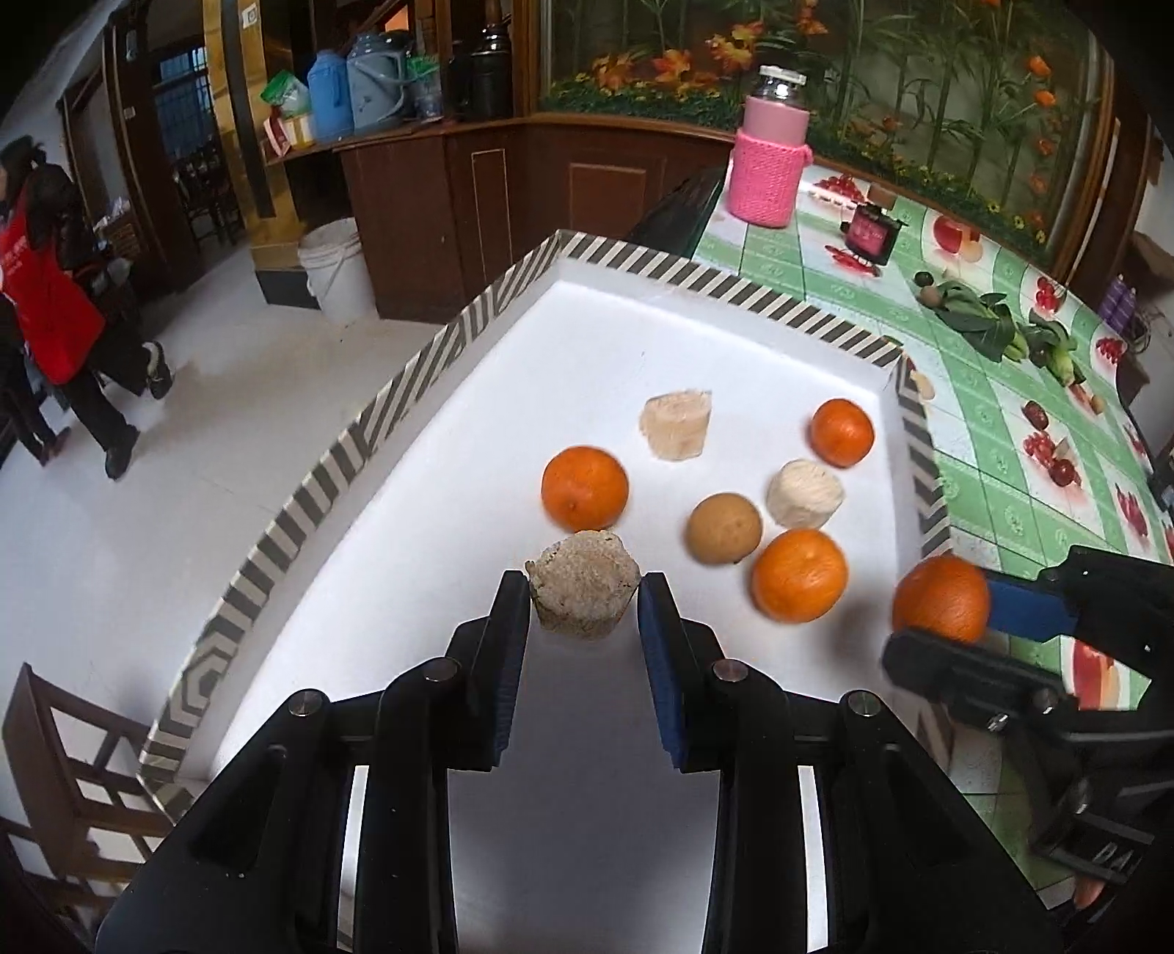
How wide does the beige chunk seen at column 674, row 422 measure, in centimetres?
2.9 cm.
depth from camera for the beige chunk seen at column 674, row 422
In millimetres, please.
179 mm.
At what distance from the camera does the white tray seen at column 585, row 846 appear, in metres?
0.102 m.
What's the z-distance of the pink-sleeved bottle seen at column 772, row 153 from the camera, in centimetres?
33.6 cm.
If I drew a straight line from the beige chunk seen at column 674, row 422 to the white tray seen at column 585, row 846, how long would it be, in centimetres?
15.7 cm.
